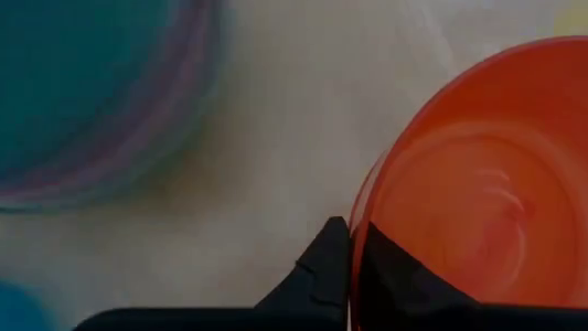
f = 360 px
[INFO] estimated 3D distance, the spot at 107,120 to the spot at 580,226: 24.8cm
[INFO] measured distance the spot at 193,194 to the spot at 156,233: 3.0cm
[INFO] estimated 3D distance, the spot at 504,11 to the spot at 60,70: 29.5cm
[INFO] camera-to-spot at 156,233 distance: 20.8cm
